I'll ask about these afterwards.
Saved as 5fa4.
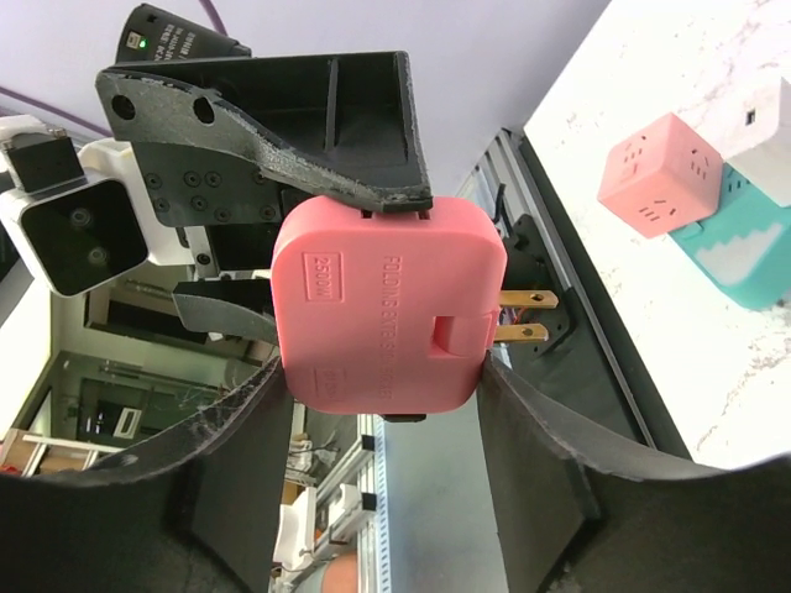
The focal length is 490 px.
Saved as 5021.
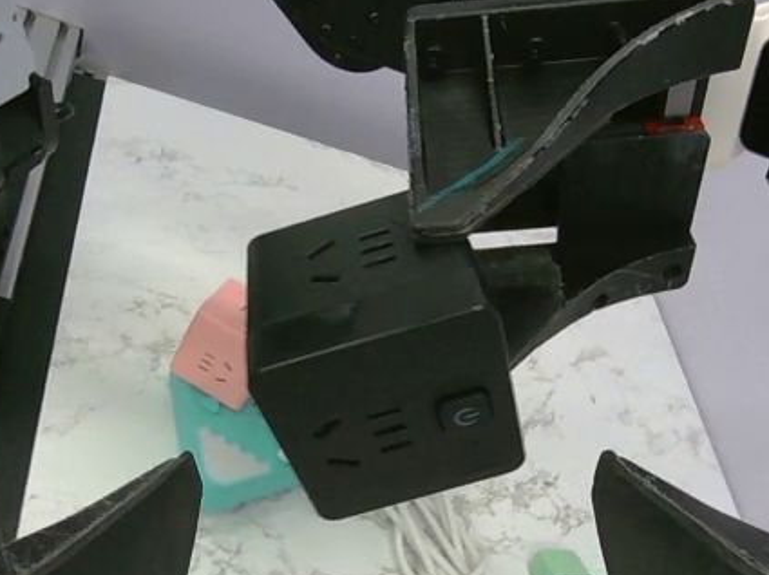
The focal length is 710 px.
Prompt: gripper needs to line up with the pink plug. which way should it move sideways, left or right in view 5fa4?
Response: right

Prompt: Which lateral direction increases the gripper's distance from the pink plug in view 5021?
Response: right

